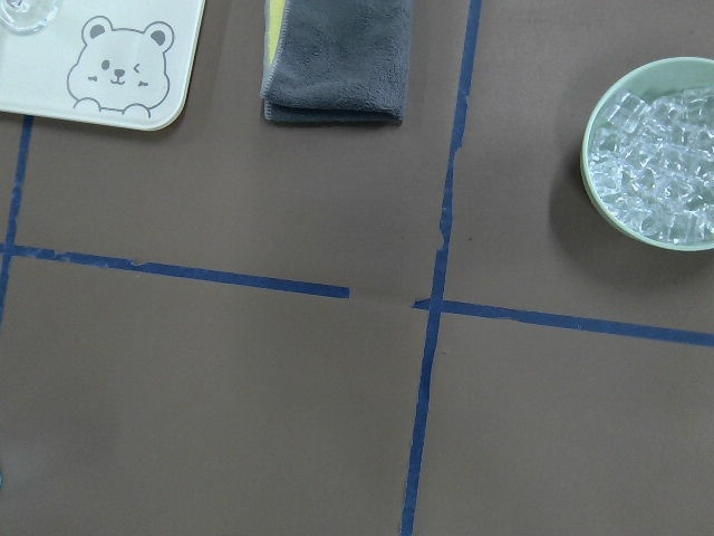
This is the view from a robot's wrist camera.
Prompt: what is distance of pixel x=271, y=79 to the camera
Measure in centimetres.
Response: About 43.0 centimetres.

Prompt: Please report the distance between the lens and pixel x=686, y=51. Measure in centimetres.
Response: The depth is 41.1 centimetres.

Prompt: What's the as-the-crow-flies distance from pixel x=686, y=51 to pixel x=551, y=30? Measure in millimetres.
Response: 107 millimetres or so.

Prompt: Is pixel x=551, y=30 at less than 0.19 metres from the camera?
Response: no

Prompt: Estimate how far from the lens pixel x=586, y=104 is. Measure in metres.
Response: 0.418 metres, roughly.

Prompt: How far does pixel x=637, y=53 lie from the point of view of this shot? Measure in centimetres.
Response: It's roughly 41.5 centimetres from the lens.

